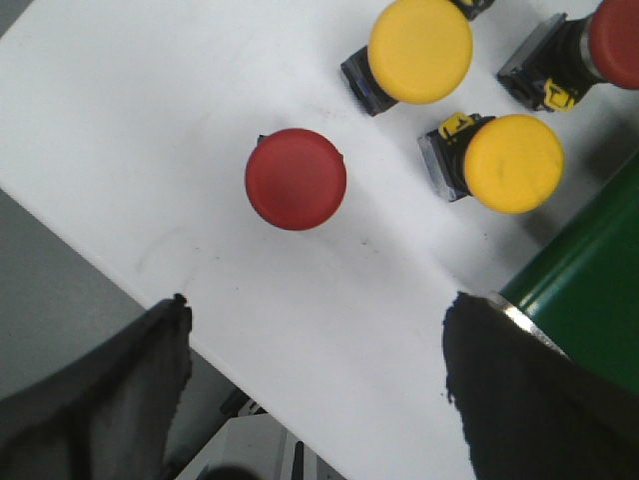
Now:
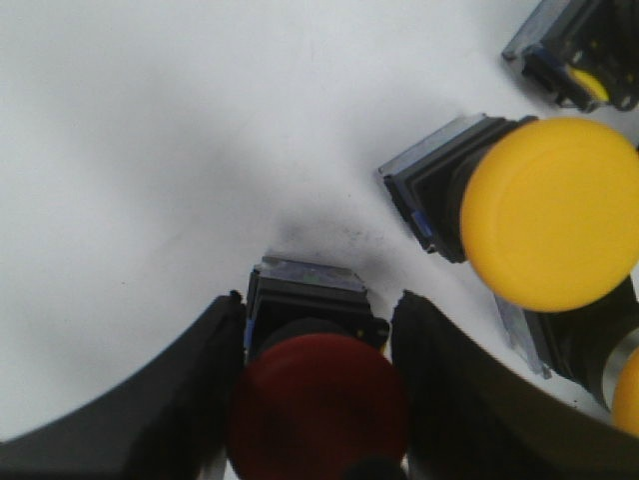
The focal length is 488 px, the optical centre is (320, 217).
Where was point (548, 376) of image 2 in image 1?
[453, 199]
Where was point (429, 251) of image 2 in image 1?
[373, 115]
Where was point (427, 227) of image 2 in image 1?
[366, 89]
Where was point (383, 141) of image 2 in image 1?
[343, 48]
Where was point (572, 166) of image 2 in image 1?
[422, 16]
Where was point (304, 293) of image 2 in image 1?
hidden
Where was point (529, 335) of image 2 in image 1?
[440, 169]
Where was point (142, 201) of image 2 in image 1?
[185, 90]
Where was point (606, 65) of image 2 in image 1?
out of view
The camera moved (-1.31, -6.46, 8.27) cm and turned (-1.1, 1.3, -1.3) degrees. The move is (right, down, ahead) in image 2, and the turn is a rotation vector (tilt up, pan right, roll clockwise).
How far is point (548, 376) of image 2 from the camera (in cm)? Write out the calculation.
Match in image 1: (453, 199)
Lens distortion: small
With the camera's turn undone = (453, 199) rotated by (1.1, -1.3, 1.3) degrees = (442, 193)
Parallax in y = 193 - 376 = -183 px
Pixels from centre = 193 - 217 = -24 px
Depth = (focal length · move down - pixels from centre · move ahead) / parallax = (488 · (-6.46) - (-24) · 8.27) / (-183) = (-3152.48 - (-198.48)) / (-183) = -2954 / (-183) = 16.1 cm
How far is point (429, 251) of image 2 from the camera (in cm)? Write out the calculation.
Match in image 1: (373, 115)
Lens distortion: small
With the camera's turn undone = (373, 115) rotated by (1.1, -1.3, 1.3) degrees = (364, 107)
Parallax in y = 107 - 251 = -144 px
Pixels from centre = 107 - 217 = -110 px
Depth = (focal length · move down - pixels from centre · move ahead) / parallax = (488 · (-6.46) - (-110) · 8.27) / (-144) = (-3152.48 - (-909.7)) / (-144) = -2242.78 / (-144) = 15.6 cm
